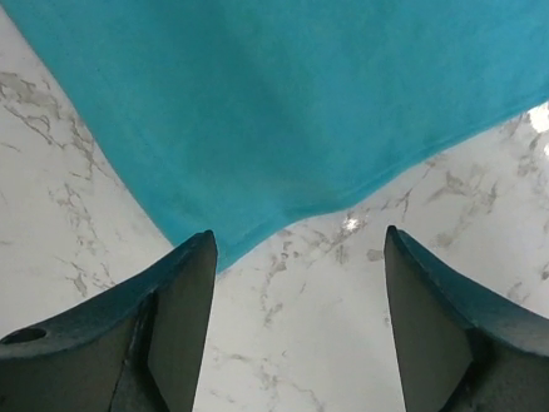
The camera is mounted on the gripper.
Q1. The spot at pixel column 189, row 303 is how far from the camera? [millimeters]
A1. 118 millimeters

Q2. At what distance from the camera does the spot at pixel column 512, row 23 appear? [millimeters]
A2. 177 millimeters

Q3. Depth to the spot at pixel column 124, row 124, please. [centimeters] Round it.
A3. 20 centimeters

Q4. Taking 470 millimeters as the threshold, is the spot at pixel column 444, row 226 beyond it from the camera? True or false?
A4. false

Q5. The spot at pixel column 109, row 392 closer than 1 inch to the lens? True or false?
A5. false

